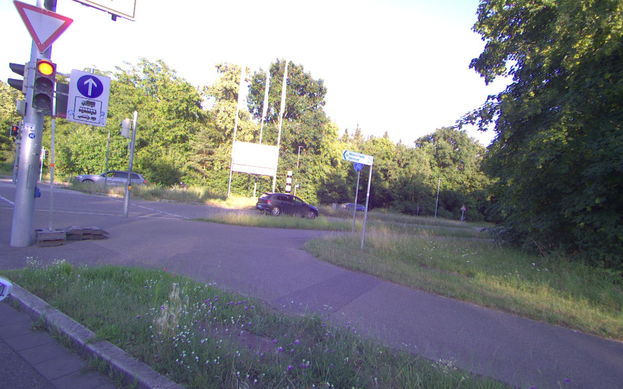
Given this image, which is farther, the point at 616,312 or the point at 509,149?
the point at 509,149

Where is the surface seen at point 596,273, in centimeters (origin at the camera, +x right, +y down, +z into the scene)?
(671, 159, 756)

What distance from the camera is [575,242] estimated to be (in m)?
9.84

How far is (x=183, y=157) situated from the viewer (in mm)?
48036

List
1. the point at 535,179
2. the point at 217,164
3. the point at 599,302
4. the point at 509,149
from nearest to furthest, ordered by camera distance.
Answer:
the point at 599,302 → the point at 509,149 → the point at 535,179 → the point at 217,164

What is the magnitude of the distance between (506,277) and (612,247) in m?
3.07

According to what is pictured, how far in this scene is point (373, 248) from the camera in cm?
889

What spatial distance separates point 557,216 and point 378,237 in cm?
503

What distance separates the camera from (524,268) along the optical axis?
835 cm

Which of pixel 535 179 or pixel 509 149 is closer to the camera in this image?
pixel 509 149

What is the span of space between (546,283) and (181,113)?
5081cm

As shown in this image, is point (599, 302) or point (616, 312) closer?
point (616, 312)

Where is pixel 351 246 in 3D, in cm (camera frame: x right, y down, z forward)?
(108, 116, 899)

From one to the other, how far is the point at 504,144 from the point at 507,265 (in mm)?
3269

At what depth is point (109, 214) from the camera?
1159cm

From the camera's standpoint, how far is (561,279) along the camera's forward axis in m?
6.61

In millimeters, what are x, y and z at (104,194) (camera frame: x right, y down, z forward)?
(-11723, -483, 18023)

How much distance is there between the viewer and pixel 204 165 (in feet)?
152

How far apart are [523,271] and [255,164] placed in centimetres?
1892

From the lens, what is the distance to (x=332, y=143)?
5650 cm

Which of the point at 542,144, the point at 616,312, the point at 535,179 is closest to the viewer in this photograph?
the point at 616,312

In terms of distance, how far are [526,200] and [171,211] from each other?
14302mm

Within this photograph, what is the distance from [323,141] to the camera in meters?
53.8
